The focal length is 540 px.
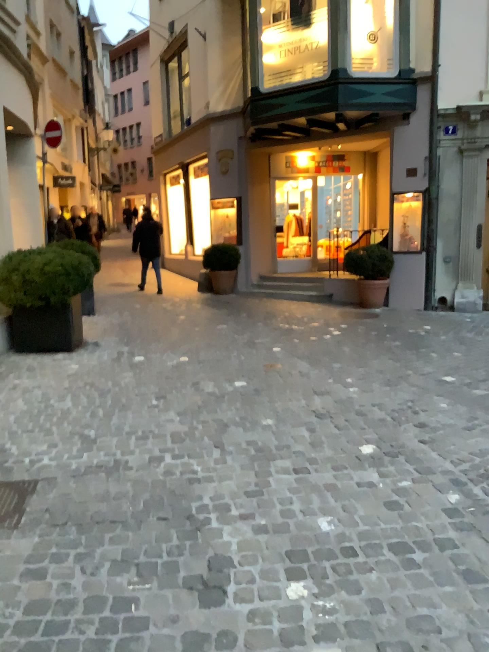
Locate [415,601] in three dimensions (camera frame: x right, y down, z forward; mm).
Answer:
(608, 1000, 1925)

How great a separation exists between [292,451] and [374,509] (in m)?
0.78

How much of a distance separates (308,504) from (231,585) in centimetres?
69

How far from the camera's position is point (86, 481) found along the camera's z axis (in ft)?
9.36

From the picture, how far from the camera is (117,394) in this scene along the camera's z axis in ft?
14.1

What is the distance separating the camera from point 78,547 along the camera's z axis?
7.40ft

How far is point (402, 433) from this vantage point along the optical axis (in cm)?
351

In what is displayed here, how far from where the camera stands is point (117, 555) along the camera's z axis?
86.7 inches

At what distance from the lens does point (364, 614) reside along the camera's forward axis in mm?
1868

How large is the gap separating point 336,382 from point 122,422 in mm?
1893

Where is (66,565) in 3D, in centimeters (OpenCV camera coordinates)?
(-70, 97, 214)

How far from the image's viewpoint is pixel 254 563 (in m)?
2.16

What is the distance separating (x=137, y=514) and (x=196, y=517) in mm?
275

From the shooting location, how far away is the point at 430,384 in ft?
14.9

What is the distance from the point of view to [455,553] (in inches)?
86.7

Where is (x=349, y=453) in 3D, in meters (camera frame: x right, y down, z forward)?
(0.62, 0.79, 3.20)
